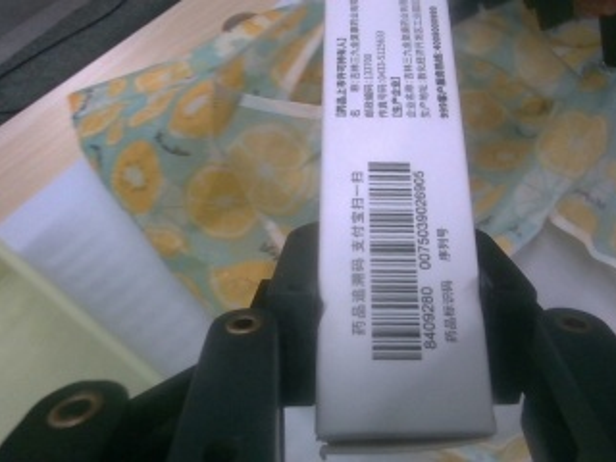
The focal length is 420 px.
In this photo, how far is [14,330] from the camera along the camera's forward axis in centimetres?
28.5

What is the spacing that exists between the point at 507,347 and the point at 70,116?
43.0cm

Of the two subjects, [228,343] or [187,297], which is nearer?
[228,343]

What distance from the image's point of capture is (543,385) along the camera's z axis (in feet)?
0.216

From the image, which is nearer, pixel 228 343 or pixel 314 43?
pixel 228 343

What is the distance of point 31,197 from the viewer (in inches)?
13.13

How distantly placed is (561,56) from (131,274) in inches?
13.44

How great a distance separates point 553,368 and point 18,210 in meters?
0.372

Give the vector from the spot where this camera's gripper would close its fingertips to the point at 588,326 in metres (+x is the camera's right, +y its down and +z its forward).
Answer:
(0.028, 0.010, -0.044)

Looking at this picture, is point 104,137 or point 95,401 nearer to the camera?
point 95,401

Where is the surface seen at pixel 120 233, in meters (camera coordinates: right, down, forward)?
(-0.136, 0.002, 0.315)

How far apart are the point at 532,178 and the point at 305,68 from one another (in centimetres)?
16.6

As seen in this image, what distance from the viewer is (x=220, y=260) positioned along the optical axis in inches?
11.12

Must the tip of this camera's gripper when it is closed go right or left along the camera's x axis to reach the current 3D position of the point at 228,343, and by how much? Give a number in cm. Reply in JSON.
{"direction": "left", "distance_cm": 3.3}

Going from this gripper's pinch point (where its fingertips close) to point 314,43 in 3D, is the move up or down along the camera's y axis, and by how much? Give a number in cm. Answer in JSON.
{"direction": "up", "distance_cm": 11.4}

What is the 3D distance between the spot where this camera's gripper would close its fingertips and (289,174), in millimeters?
132

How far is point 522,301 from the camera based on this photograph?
0.072 metres

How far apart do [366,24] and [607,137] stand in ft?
0.830

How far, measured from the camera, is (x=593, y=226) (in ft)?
1.002

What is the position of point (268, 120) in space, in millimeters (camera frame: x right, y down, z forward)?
(-22, -63, 240)

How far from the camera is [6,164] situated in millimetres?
375

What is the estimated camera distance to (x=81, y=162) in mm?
343

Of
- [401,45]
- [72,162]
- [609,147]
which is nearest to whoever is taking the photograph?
[401,45]

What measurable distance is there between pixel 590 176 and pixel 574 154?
0.120 ft

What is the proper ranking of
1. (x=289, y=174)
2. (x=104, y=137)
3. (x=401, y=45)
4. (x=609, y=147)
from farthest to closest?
1. (x=104, y=137)
2. (x=609, y=147)
3. (x=289, y=174)
4. (x=401, y=45)

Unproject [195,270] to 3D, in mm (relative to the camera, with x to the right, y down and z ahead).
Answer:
(-73, 26, 281)

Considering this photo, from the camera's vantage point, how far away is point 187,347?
0.278 meters
